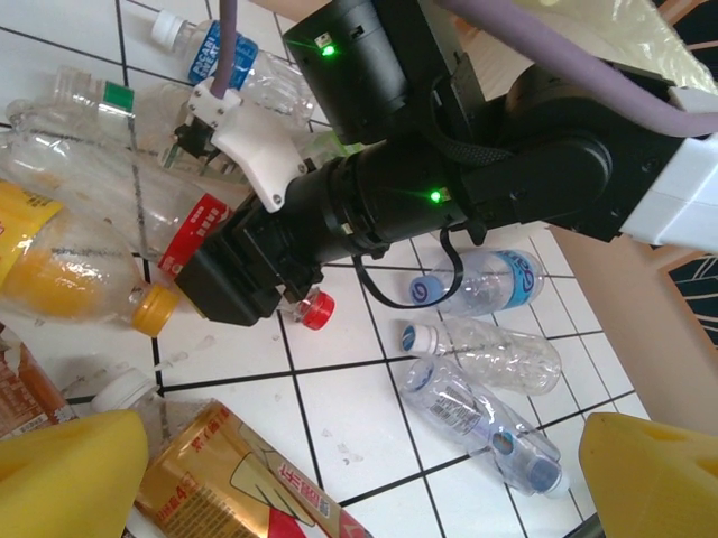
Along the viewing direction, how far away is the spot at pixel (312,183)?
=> 0.253 metres.
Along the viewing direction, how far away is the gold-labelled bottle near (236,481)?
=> 0.221 metres.
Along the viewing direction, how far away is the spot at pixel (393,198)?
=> 0.227 metres.
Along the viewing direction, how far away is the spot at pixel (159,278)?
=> 0.320 metres.
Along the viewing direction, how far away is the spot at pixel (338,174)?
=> 0.244 metres.
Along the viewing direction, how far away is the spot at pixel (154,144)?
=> 0.372 metres.
